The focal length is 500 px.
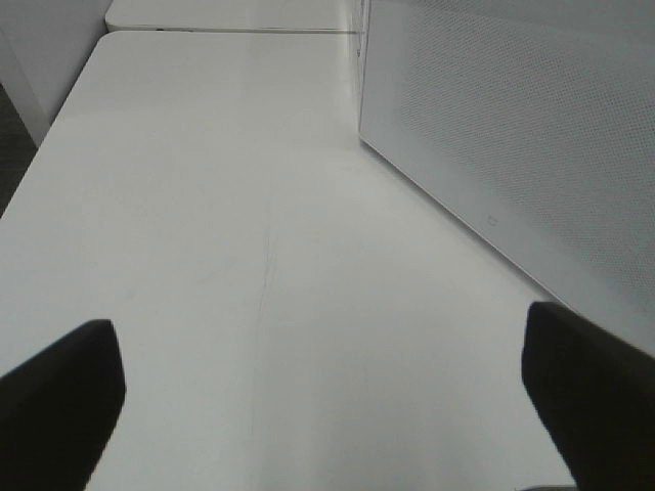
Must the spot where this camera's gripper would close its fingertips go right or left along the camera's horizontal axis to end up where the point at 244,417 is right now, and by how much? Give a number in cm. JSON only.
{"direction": "left", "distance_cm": 5.6}

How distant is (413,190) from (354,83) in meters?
0.200

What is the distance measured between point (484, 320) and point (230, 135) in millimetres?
331

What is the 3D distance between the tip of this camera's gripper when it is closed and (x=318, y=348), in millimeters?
273

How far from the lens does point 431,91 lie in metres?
0.430

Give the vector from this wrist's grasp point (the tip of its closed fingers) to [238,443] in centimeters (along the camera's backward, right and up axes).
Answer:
(-21.7, -5.7, -11.4)

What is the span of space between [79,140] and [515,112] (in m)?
0.444

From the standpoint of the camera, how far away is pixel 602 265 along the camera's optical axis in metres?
0.362

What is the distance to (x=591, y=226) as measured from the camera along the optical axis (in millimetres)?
355

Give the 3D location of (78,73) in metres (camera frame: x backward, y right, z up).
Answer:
(-0.655, -0.318, 0.193)

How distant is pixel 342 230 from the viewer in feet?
1.538

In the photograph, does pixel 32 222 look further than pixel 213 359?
Yes

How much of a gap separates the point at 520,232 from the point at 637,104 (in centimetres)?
14.6

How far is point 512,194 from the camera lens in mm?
405

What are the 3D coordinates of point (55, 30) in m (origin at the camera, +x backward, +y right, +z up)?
(-0.602, -0.318, 0.228)

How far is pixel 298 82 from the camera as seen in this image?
25.09 inches

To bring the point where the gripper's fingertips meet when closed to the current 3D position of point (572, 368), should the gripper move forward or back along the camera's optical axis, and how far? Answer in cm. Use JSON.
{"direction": "back", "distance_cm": 1.9}

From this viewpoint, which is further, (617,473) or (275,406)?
(275,406)

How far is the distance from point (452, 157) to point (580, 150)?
12.1cm

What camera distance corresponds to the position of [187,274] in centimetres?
43.1

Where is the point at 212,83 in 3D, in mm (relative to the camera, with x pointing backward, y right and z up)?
(-631, -141, 174)

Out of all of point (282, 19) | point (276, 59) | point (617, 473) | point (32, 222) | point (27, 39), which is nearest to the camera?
point (617, 473)

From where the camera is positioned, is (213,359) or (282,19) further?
(282,19)

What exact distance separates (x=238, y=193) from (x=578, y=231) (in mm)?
301

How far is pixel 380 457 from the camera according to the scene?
33.3 cm

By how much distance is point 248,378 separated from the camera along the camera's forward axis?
1.208 feet

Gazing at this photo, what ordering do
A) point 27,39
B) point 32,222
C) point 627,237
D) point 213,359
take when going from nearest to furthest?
point 627,237
point 213,359
point 32,222
point 27,39
